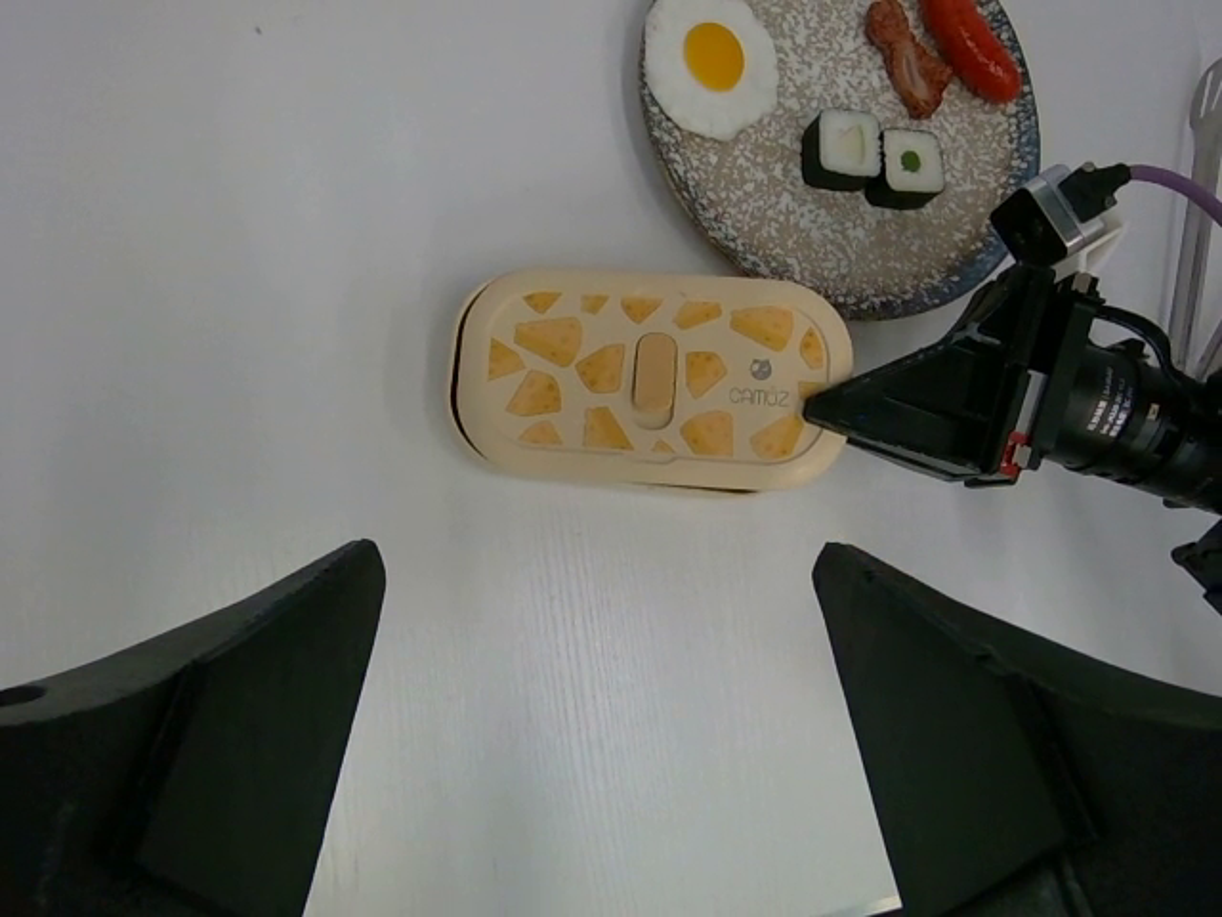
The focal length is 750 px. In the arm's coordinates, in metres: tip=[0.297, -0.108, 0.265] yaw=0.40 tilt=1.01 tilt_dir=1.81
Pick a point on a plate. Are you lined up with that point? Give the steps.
Plate: at (881, 262)
Spot straight below the gripper: (489, 559)
Offset right in the picture ~ 0.233 m
Offset up in the picture ~ 0.185 m
Picture right, in the arm's axes = (cos(yaw), sin(yaw)) = (cos(0.40), sin(0.40)) = (0.921, 0.389)
Picture up, in the arm's axes = (-sin(yaw), cos(yaw)) = (-0.389, 0.921)
Move = offset right * picture right + offset up * picture up = 0.233 * (0.921, 0.389) + 0.185 * (-0.389, 0.921) = (0.143, 0.261) m
Goal = tip + move = (0.297, -0.108) + (0.143, 0.261) = (0.440, 0.153) m
Distance to move = sqrt(0.143**2 + 0.261**2) = 0.298 m
Lined up (within 0.02 m)? 0.298 >= 0.02, so no
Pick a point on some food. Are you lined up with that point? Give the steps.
Food: at (711, 56)
Spot straight below the gripper: (489, 559)
Offset right in the picture ~ 0.115 m
Offset up in the picture ~ 0.290 m
Picture right, in the arm's axes = (cos(yaw), sin(yaw)) = (cos(0.40), sin(0.40)) = (0.921, 0.389)
Picture up, in the arm's axes = (-sin(yaw), cos(yaw)) = (-0.389, 0.921)
Move = offset right * picture right + offset up * picture up = 0.115 * (0.921, 0.389) + 0.290 * (-0.389, 0.921) = (-0.007, 0.312) m
Goal = tip + move = (0.297, -0.108) + (-0.007, 0.312) = (0.290, 0.204) m
Distance to move = sqrt((-0.007)**2 + 0.312**2) = 0.312 m
Lined up (within 0.02 m)? 0.312 >= 0.02, so no
